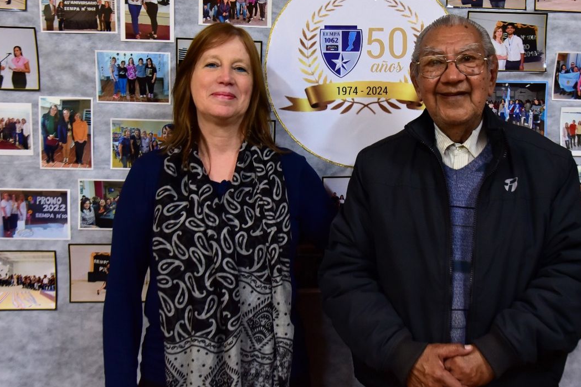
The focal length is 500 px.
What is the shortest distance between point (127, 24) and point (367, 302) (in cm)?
114

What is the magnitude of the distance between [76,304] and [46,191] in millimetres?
381

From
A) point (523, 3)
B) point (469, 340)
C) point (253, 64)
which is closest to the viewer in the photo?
point (469, 340)

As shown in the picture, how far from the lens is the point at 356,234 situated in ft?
3.92

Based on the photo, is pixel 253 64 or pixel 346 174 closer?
pixel 253 64

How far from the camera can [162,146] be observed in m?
1.36

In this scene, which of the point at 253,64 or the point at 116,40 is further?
the point at 116,40

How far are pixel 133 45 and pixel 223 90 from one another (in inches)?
20.6

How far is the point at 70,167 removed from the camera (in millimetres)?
1677

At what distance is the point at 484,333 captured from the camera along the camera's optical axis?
42.7 inches

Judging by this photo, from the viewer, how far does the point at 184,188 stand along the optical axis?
128 centimetres

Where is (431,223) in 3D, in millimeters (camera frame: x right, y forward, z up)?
(320, 1109, -67)

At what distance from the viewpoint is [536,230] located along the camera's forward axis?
1.08m

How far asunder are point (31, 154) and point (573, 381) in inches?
77.7

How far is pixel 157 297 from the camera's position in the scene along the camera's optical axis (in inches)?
50.5

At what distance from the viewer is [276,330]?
50.5 inches

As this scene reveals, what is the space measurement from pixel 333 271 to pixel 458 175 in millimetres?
374

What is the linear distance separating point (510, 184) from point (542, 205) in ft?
0.27

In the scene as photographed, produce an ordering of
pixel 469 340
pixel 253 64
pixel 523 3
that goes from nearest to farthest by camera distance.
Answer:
pixel 469 340, pixel 253 64, pixel 523 3

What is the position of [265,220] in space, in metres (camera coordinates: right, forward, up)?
(-0.06, 1.27, -0.07)

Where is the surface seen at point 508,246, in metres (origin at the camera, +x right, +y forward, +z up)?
(0.48, 1.07, -0.12)

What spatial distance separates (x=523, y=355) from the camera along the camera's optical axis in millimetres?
1009

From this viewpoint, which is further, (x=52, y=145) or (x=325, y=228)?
(x=52, y=145)
